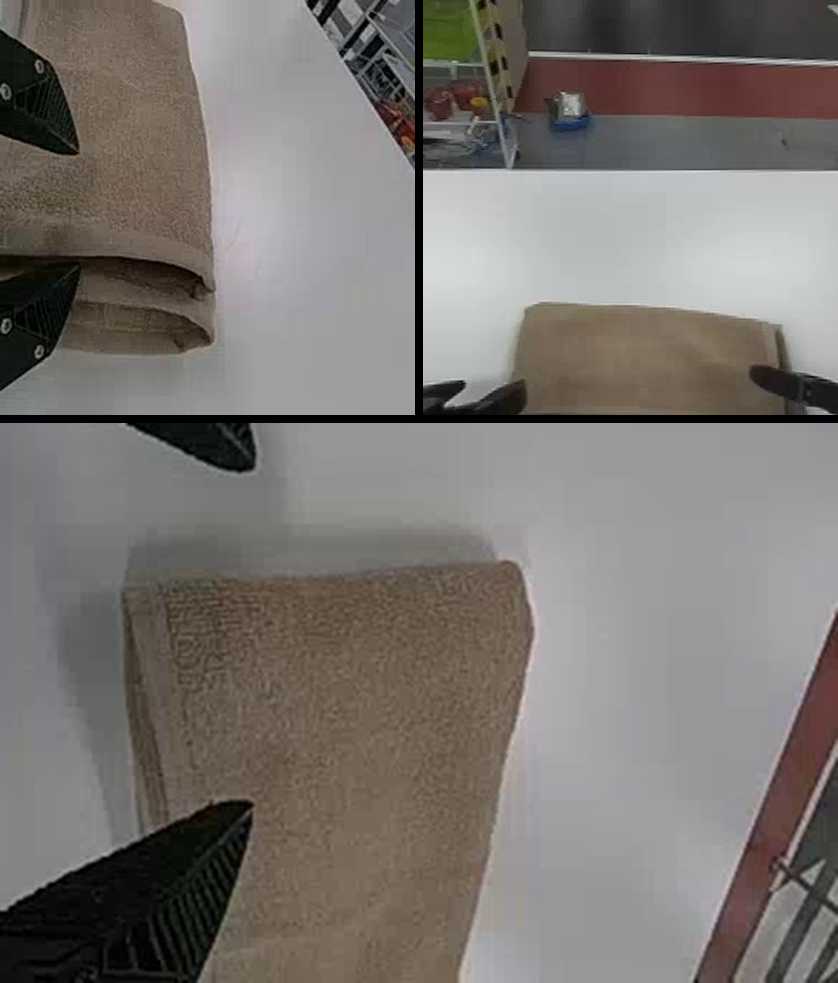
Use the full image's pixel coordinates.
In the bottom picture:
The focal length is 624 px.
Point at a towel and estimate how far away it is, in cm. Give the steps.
Position in the image: (343, 722)
Endpoints: (141, 791), (504, 768)
Apparent size = √((504 - 141)² + (791 - 768)²) = 364 px
Physical size ≈ 16.8 cm
Distance = focal length × physical size / apparent size = 624 × 16.8 / 364 = 28.8 cm
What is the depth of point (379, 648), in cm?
25.8
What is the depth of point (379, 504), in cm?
25.3
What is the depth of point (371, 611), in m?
0.251
